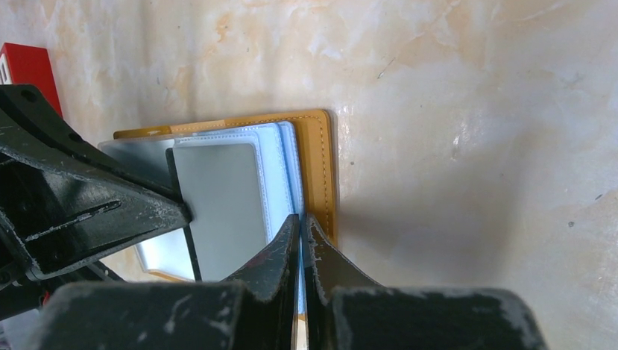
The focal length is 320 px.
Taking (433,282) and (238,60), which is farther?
(238,60)

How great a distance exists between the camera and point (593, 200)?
9.3 cm

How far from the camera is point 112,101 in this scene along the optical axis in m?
0.26

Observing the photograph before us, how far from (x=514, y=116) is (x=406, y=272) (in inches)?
2.76

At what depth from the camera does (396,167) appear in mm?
127

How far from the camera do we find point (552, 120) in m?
0.10

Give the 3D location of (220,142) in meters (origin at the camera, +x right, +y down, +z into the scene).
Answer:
(-0.044, -0.016, 0.159)

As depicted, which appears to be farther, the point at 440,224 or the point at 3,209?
the point at 3,209

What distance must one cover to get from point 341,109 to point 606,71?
85mm

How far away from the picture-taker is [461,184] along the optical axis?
4.47 inches

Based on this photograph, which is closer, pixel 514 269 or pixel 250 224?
pixel 514 269

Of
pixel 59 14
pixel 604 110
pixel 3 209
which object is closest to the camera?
pixel 604 110

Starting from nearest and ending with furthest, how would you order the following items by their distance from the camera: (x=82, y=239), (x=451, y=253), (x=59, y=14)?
(x=451, y=253) → (x=82, y=239) → (x=59, y=14)

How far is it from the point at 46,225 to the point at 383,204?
0.18 meters

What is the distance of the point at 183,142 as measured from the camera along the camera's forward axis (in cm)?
16.9

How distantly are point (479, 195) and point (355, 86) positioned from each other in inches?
2.48

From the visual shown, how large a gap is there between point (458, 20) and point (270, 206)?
107 millimetres

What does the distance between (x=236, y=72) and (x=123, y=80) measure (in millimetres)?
127

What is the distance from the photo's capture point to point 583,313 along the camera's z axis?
9.7 cm

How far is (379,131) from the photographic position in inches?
5.08

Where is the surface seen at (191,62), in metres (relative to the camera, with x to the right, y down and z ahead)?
(-0.071, -0.068, 0.194)

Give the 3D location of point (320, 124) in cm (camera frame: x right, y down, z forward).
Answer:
(0.5, -2.2, 14.2)

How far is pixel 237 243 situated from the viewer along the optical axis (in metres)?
0.17
